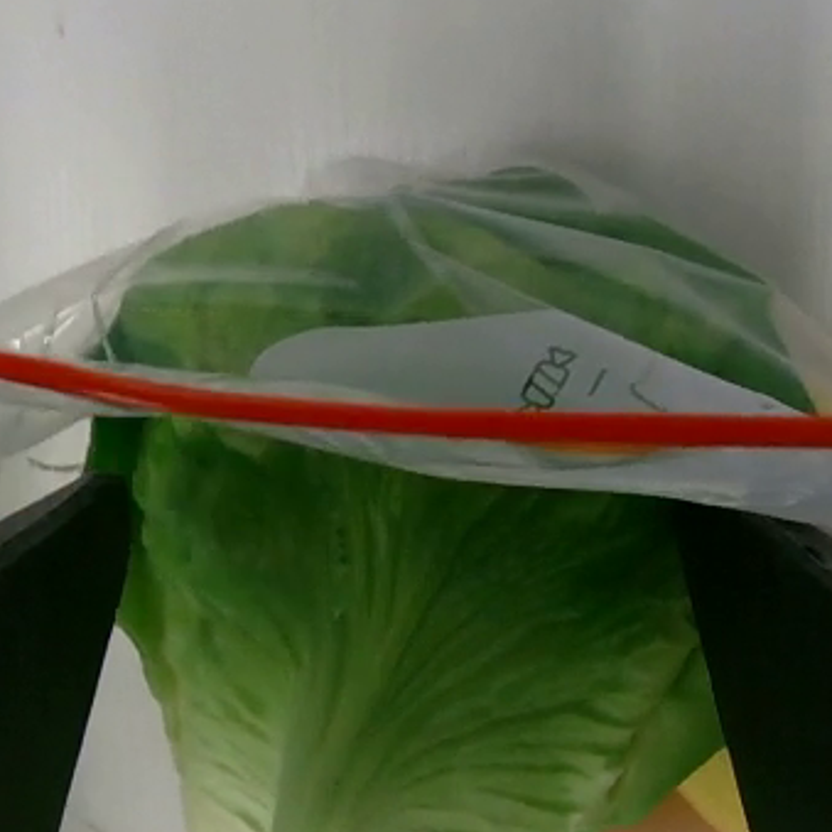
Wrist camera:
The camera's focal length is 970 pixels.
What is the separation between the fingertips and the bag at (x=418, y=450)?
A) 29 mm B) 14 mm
A
